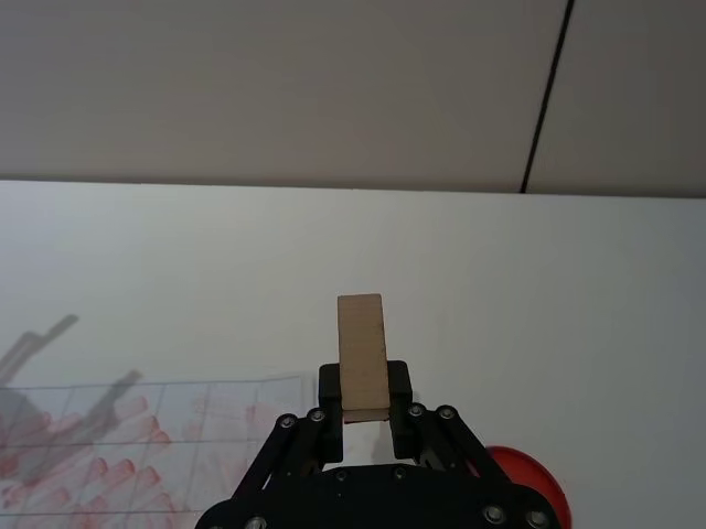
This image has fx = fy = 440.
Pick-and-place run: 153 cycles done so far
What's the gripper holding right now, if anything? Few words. A light wooden block
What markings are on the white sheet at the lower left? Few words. Grid lines and red smudges
Hey, which is nearer the camera, the spot at (363, 353) or the spot at pixel (114, 466)? the spot at (363, 353)
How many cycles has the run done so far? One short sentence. The run has done 153 cycles so far.
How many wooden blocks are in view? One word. One
Of the spot at pixel (91, 90) and the spot at pixel (481, 377), is the latter farther from the camera? Return a boolean. false
